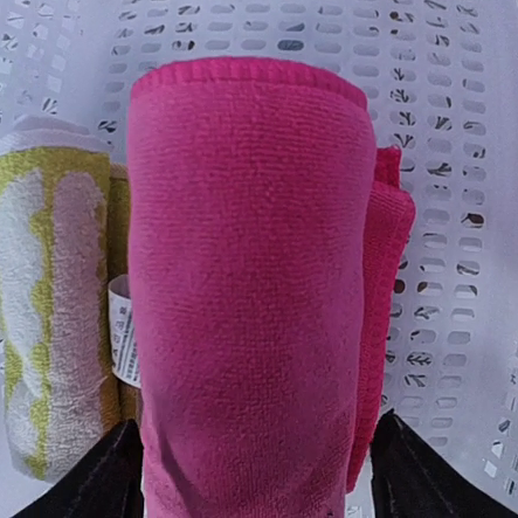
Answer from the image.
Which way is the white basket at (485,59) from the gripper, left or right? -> Looks like right.
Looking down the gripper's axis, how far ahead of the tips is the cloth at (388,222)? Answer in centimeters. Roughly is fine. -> 4 cm.
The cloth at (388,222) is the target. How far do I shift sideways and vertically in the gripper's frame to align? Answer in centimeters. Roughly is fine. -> Go 4 cm to the right and 4 cm up.
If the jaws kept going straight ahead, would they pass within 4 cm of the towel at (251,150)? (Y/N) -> N
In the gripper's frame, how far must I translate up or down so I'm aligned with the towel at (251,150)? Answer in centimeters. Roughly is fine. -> Move 7 cm up.
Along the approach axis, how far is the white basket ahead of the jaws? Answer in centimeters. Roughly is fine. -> Looks like 10 cm.
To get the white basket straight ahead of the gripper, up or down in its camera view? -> That's a move up.
